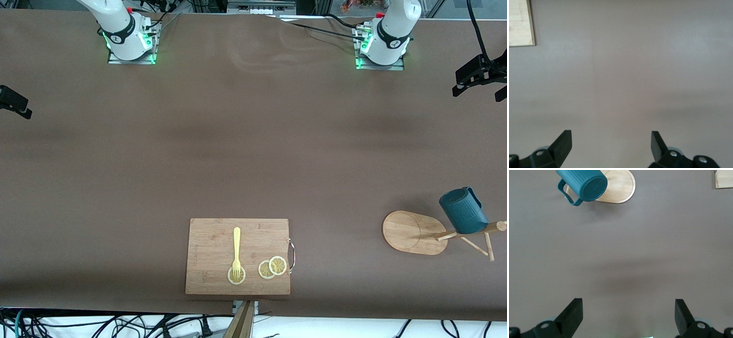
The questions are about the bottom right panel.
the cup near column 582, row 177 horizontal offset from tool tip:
Left: 4 in.
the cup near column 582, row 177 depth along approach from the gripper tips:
7 in.
